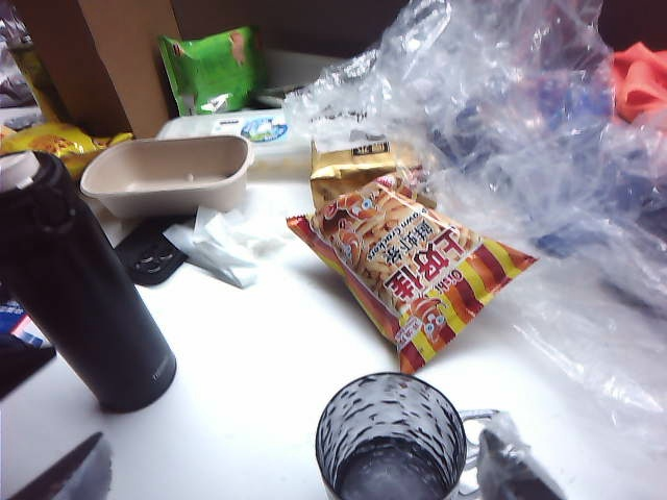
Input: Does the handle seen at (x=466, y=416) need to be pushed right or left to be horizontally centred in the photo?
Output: Left.
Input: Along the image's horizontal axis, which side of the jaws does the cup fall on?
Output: Right.
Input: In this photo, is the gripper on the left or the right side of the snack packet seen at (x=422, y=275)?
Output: Left.
